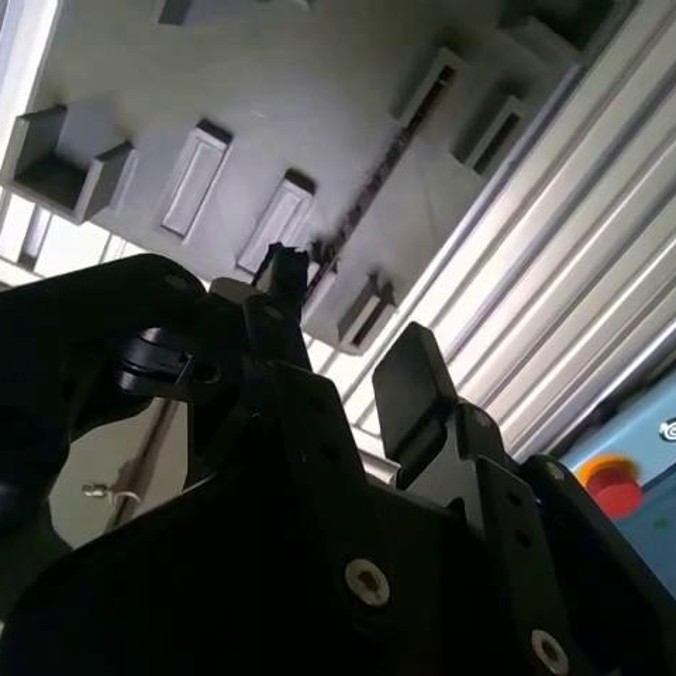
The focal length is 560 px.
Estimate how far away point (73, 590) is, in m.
0.06
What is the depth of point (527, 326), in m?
0.32
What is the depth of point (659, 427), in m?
0.32
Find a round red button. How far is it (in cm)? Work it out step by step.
Position in the image: (613, 486)
Edge pixels: (599, 468), (633, 512)
Size in the image = sqrt((633 - 599)^2 + (512 - 468)^2) = 56 px
True size ≈ 3.1 cm
Depth = focal length * true size / size in the image = 560 * 3.1 / 56 = 31.0 cm
